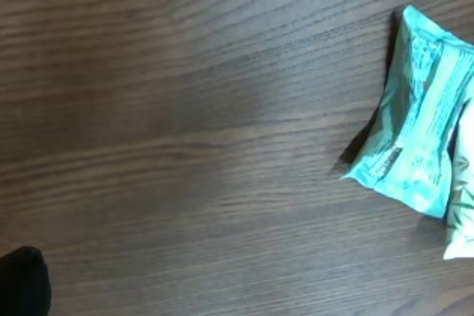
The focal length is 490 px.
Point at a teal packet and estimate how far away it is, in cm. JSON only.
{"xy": [440, 69], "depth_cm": 32.3}
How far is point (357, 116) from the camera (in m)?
0.359
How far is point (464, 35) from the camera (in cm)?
36.1
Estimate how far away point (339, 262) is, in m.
0.375
